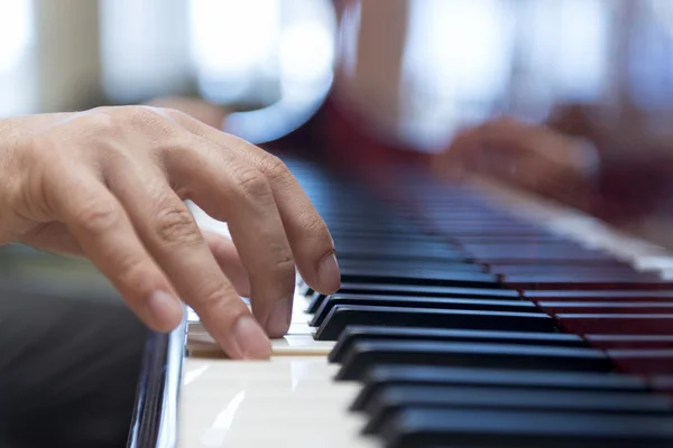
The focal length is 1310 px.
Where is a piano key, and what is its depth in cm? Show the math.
Pixel: (491, 380)
Edges: (363, 380), (646, 384)
Size in pixels = sqrt((646 - 363)**2 + (384 - 380)**2) = 283 px
Real size ~ 9.3 cm
Distance from the camera = focal length * real size / size in pixels = 1310 * 9.3 / 283 = 43.0 cm
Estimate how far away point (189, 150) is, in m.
0.50
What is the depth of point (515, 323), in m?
0.50
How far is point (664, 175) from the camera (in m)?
0.58
